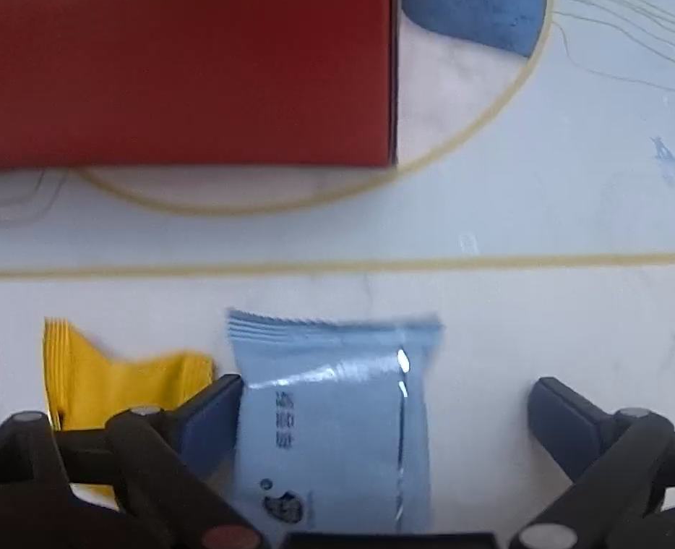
distance from the surface at (354, 90) to the surface at (173, 323) is roughly 9.7 cm
Relative to the camera, the surface at (354, 90) sits at a depth of 13.3 cm.
Weighing the surface at (71, 339) against the surface at (60, 12) for camera distance, the nearer is the surface at (60, 12).
Seen from the camera, the surface at (173, 323) lies at a depth of 17.5 cm.
Comparing how far the surface at (648, 48) and the surface at (344, 459) are from the camera, the farther is the surface at (648, 48).
